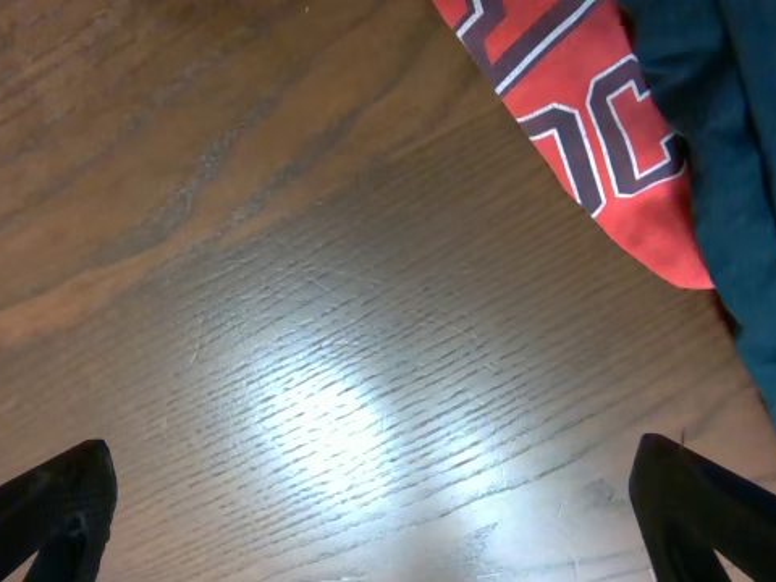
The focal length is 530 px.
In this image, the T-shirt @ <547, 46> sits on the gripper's right.
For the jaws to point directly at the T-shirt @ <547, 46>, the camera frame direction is up.
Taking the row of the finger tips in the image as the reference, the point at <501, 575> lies below it.
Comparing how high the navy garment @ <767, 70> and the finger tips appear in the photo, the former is higher.
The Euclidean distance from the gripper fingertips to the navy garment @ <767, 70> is 0.17 meters.
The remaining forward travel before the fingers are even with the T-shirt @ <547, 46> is 0.13 meters.
